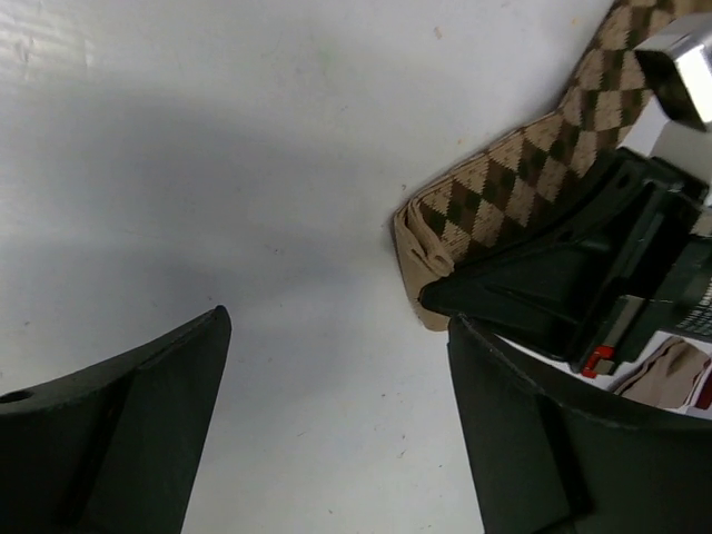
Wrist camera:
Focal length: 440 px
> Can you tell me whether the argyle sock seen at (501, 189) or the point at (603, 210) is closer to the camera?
The point at (603, 210).
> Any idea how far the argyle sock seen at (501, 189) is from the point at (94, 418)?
23.5 cm.
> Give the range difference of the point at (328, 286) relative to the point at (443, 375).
-7.1 cm.
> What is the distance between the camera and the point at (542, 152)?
26.6 cm.
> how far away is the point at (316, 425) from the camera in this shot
24.7 cm.
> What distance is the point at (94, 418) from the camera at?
7.3 cm.
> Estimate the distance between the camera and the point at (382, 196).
22.5 cm.
